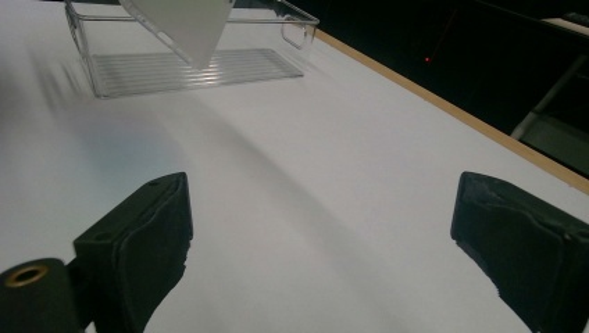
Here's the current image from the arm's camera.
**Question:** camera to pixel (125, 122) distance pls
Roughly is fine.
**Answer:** 26 cm

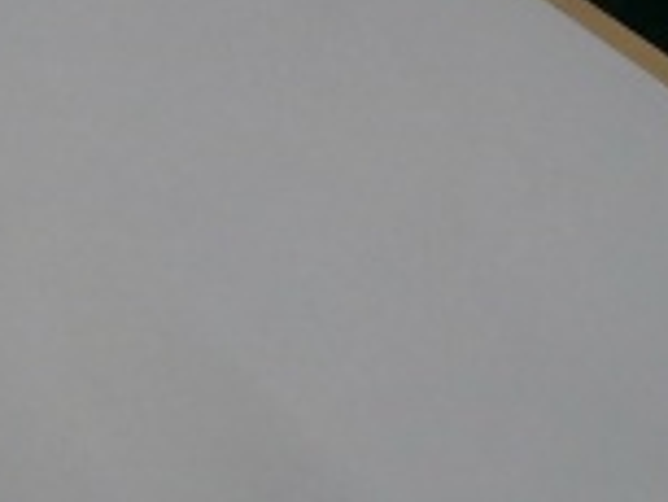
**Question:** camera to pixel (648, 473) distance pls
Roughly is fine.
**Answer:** 23 cm

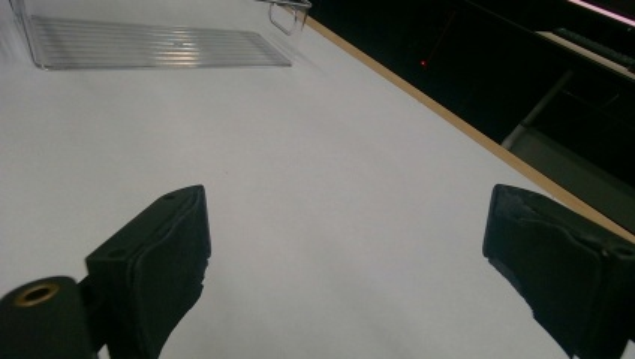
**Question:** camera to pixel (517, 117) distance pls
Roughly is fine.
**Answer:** 151 cm

